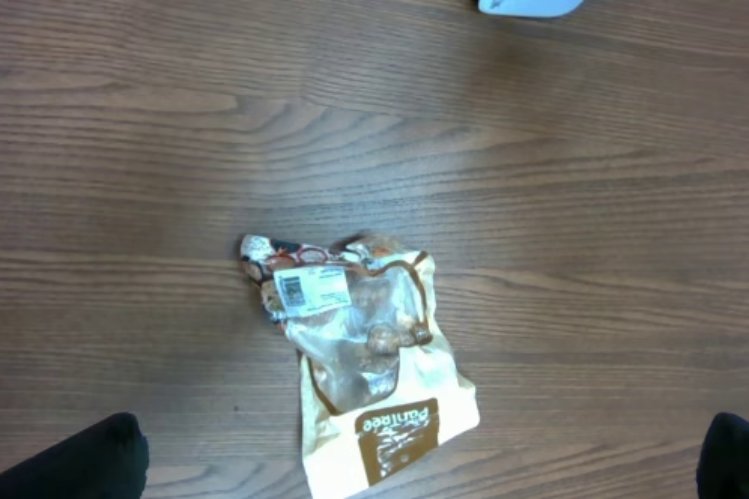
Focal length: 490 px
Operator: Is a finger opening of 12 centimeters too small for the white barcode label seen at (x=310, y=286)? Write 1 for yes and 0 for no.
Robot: 0
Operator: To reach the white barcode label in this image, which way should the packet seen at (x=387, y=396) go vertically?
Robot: up
